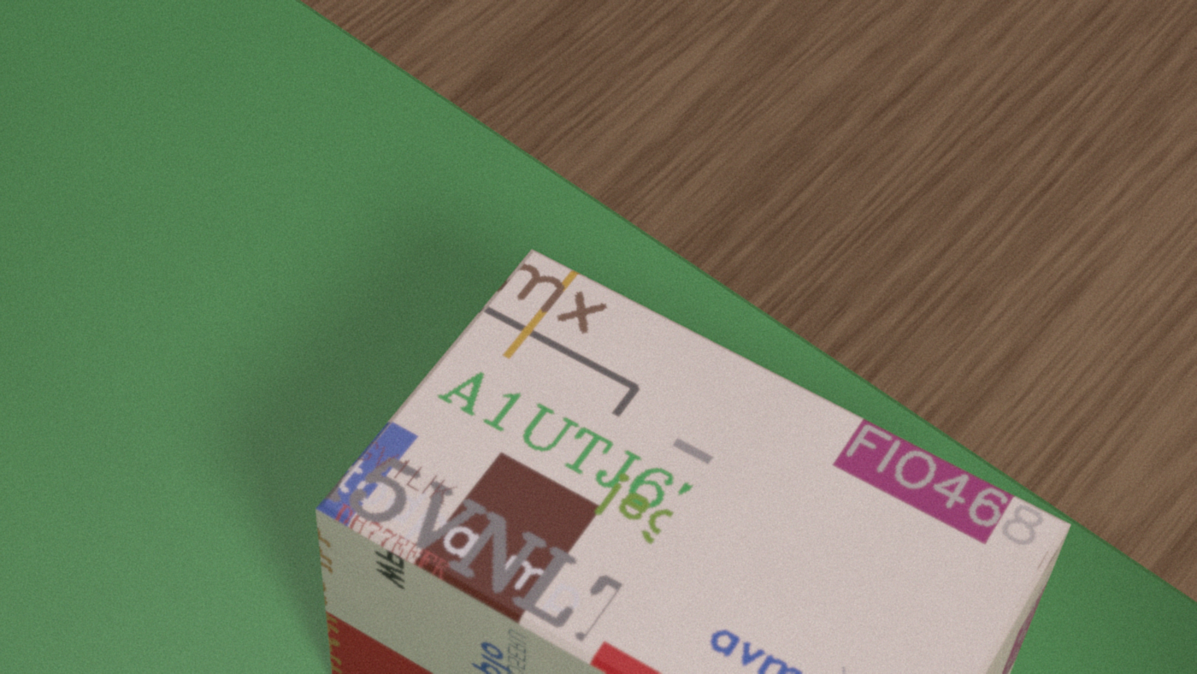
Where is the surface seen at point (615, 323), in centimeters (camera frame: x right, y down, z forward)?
(0.2, -0.2, 29.2)

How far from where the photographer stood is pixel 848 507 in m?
0.277

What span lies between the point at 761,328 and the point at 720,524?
8.2 cm

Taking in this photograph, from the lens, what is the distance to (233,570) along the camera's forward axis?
0.321 meters

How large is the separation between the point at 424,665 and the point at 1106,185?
3.338ft

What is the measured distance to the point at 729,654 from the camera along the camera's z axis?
0.864 ft

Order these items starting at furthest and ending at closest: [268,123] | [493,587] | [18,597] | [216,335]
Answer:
1. [268,123]
2. [216,335]
3. [18,597]
4. [493,587]

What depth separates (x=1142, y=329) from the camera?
1189mm

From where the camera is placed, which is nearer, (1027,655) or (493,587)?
(493,587)

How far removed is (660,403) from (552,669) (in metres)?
0.038

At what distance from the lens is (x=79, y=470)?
330 mm

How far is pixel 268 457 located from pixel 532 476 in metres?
0.069

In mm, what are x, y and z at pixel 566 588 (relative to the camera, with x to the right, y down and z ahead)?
(-4, 30, 268)

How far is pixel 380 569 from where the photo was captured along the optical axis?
27.6cm

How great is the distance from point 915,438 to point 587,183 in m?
0.899

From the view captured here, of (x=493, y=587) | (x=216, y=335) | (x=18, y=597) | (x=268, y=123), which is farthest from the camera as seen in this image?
(x=268, y=123)

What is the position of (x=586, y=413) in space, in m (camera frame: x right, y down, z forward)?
(-0.001, 0.010, 0.283)

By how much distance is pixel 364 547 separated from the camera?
0.899 ft

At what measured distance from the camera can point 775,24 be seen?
131.4 cm

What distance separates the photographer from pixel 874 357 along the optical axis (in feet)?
3.835

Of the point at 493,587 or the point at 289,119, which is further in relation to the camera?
the point at 289,119

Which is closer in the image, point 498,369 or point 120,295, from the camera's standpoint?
point 498,369

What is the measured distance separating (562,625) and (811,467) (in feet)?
0.129
